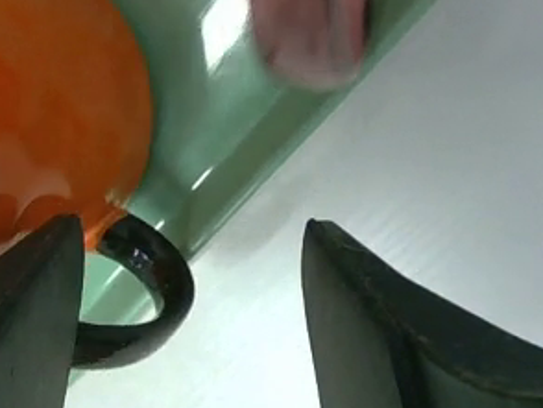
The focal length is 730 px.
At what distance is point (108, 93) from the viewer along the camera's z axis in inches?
6.70

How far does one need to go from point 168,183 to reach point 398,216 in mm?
64

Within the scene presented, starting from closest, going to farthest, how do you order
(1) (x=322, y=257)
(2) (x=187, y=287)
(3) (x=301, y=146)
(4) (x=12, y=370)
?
(4) (x=12, y=370) < (1) (x=322, y=257) < (2) (x=187, y=287) < (3) (x=301, y=146)

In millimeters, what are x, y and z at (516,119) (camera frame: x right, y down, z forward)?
(61, -21, 186)

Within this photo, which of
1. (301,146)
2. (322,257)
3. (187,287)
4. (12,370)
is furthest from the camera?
(301,146)

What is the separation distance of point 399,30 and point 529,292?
0.255ft

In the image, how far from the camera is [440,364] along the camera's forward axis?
0.076 metres

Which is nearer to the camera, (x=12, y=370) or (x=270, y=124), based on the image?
(x=12, y=370)

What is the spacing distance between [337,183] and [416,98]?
0.031 m

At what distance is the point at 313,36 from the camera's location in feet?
0.402

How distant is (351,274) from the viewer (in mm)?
110

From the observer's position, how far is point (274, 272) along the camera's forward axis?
0.696ft

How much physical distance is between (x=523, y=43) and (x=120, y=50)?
0.326ft

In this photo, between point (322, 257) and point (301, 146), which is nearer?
point (322, 257)

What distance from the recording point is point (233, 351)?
0.223 meters

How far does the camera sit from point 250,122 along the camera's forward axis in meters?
0.197

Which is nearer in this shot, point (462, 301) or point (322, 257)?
point (322, 257)

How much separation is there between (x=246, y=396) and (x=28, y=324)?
0.135 m

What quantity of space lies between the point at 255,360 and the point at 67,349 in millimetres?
100

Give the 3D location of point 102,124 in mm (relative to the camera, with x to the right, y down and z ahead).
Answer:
(-40, -19, 167)

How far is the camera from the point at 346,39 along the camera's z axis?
131 millimetres

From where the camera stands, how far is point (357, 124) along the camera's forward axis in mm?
194

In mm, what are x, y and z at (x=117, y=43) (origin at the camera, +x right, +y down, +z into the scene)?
(-39, -41, 179)
